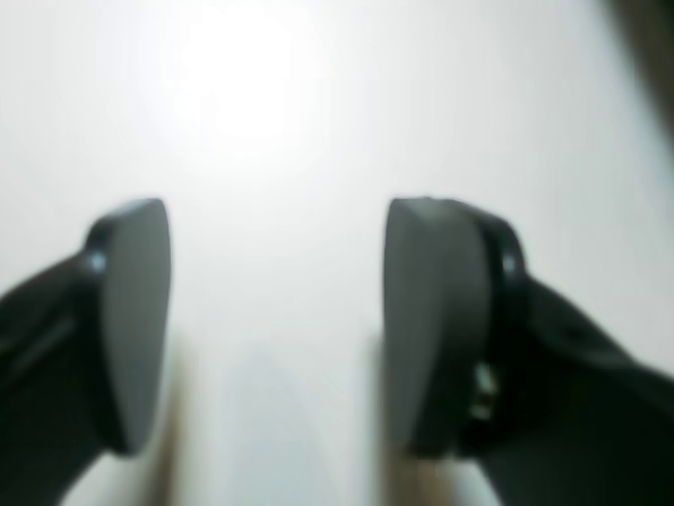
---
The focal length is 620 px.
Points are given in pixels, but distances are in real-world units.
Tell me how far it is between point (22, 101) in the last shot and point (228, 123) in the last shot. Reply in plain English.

approx 5 cm

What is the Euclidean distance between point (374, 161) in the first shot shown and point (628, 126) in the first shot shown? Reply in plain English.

The distance is about 6 cm.

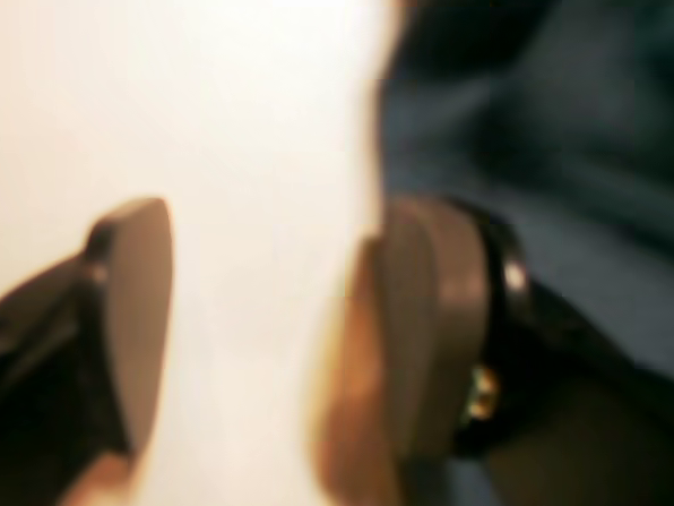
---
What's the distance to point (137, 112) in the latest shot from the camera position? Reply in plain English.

Approximately 12 cm.

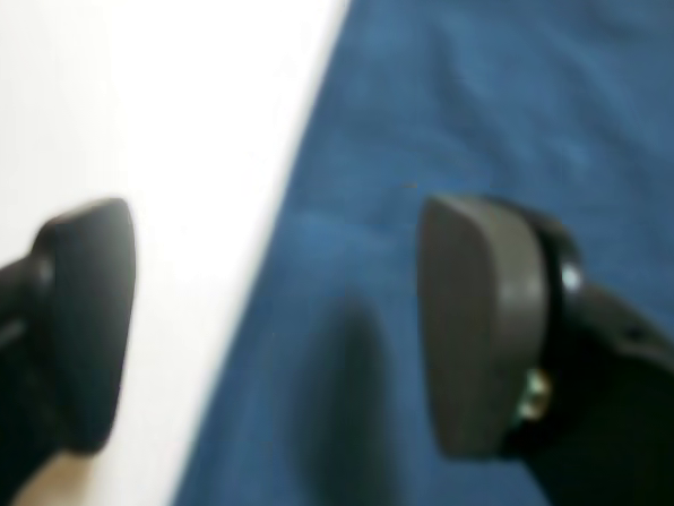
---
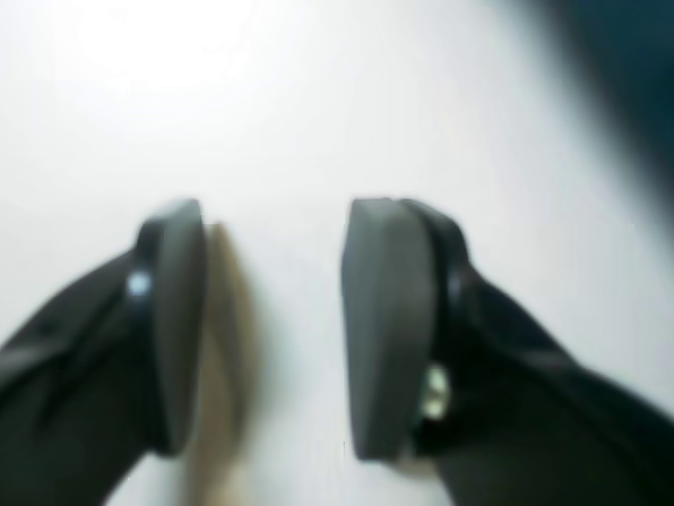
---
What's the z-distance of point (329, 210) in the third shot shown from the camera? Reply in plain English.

Somewhere near 17 cm.

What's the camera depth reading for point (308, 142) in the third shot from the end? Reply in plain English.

Maybe 12 cm.

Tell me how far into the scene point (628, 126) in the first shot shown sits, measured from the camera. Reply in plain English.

I'd estimate 16 cm.

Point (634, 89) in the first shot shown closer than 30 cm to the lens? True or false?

True

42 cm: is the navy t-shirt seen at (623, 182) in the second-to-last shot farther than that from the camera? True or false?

False

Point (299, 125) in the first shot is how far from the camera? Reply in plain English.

Roughly 15 cm from the viewpoint.

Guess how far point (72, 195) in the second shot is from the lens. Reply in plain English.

Roughly 11 cm from the viewpoint.

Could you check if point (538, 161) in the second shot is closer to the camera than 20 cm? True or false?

True

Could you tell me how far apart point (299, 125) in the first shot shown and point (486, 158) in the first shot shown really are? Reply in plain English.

Around 5 cm.

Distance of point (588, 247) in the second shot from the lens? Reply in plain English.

It's 13 cm away.

